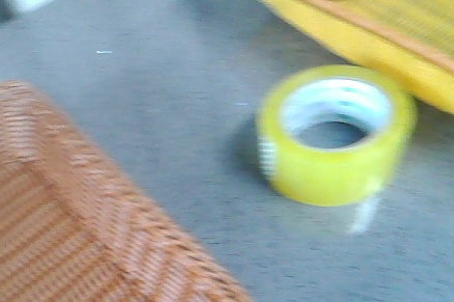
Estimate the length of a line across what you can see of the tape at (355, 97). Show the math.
Actual size: about 11.8 cm
Edges: (332, 65), (342, 204)
Size in the image = sqrt((342 - 332)^2 + (204 - 65)^2) = 139 px
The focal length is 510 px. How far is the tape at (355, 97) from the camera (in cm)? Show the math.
Distance = focal length * actual size / size in the image = 510 * 11.8 / 139 = 43.3 cm
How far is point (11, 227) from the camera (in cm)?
42.3
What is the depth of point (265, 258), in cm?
38.4
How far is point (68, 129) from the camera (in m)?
0.41
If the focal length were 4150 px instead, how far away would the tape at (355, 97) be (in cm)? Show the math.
Distance = focal length * actual size / size in the image = 4150 * 11.8 / 139 = 352.3 cm
